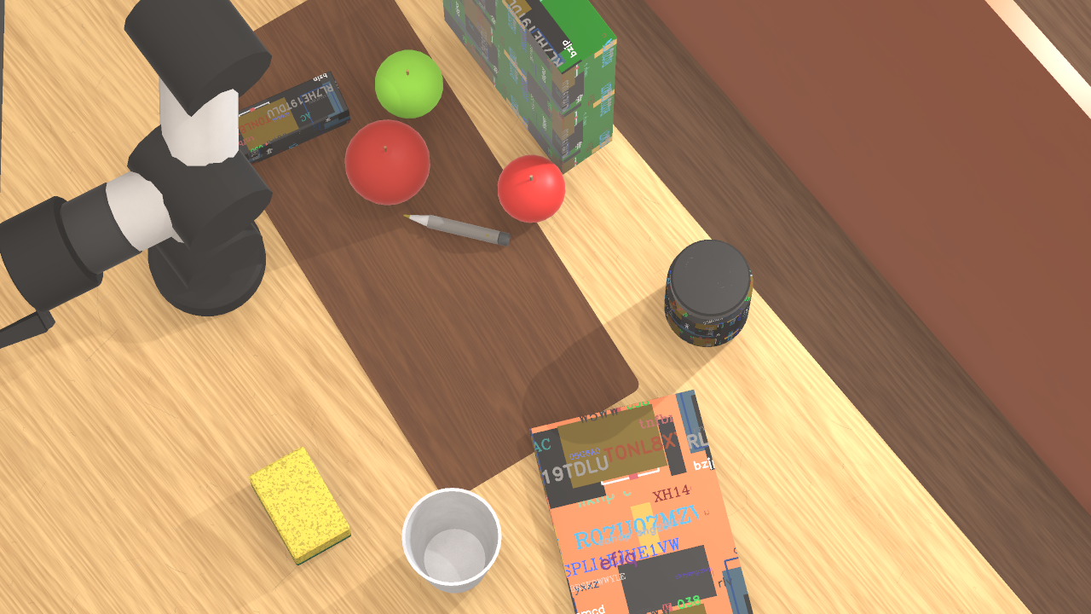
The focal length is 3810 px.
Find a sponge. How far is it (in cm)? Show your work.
Position in the image: (300, 506)
Edges: (275, 461), (325, 550)
Span in pixels = √((325 - 275)² + (550 - 461)²) = 102 px
Physical span ≈ 9.4 cm
Depth = focal length · physical span / span in pixels = 3810 · 9.4 / 102 = 351.1 cm
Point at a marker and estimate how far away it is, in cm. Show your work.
Position in the image: (462, 228)
Edges: (404, 215), (508, 240)
Span in pixels = √((508 - 404)² + (240 - 215)²) = 107 px
Physical span ≈ 10.1 cm
Depth = focal length · physical span / span in pixels = 3810 · 10.1 / 107 = 359.6 cm
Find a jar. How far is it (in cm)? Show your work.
Position in the image: (708, 293)
Edges: (666, 286), (750, 300)
Span in pixels = √((750 - 666)² + (300 - 286)²) = 85 px
Physical span ≈ 7.7 cm
Depth = focal length · physical span / span in pixels = 3810 · 7.7 / 85 = 345.1 cm
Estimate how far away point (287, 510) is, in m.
3.467
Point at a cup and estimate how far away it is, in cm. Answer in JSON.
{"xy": [452, 539], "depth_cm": 349.0}
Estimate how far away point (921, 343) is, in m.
4.398
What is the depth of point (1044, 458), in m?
4.348
